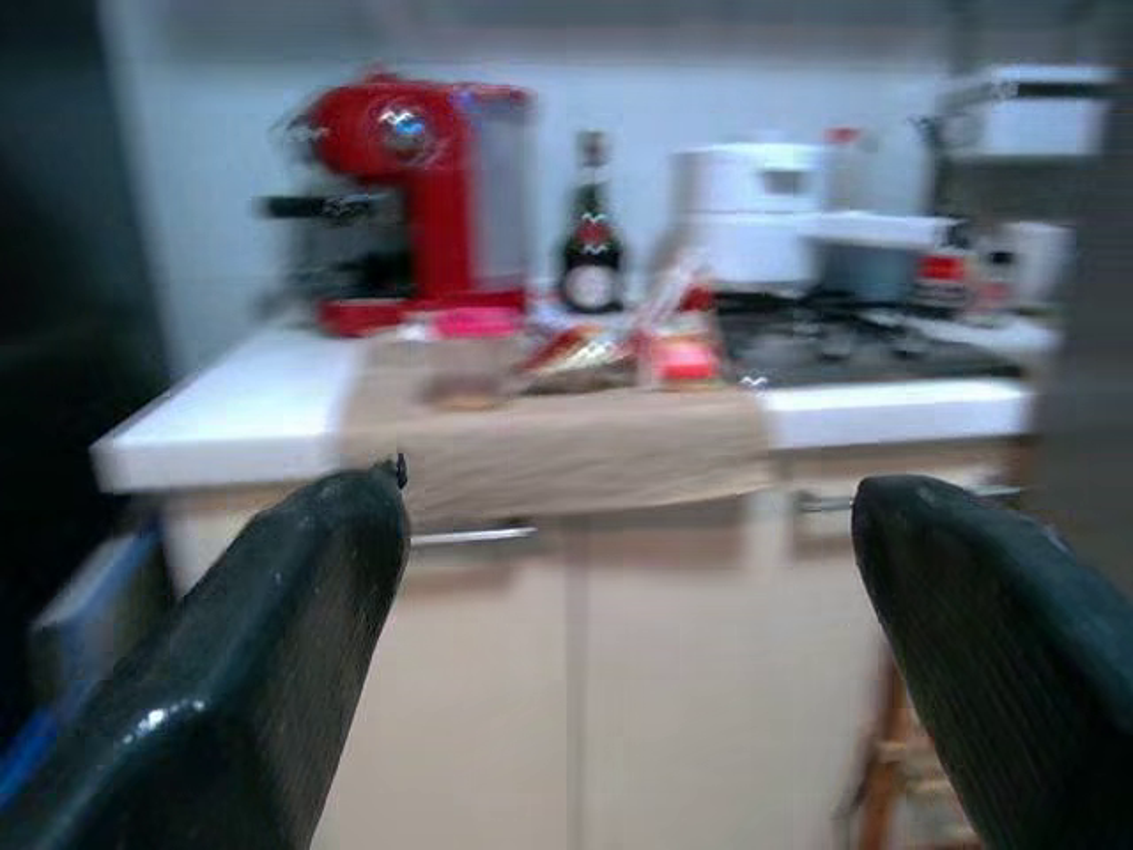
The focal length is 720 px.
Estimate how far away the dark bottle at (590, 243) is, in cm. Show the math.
Actual span ~ 23.8 cm
Endpoints: (590, 131), (590, 312)
Span in pixels = 312 - 131 = 181 px
Distance = focal length * actual span / span in pixels = 720 * 23.8 / 181 = 94.7 cm
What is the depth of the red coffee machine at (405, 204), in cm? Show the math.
Actual span ~ 31.3 cm
Endpoints: (266, 204), (524, 204)
Span in pixels = 524 - 266 = 258 px
Distance = focal length * actual span / span in pixels = 720 * 31.3 / 258 = 87.3 cm
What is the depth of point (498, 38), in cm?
94.5
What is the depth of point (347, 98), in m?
0.789
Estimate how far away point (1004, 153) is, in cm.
99.1
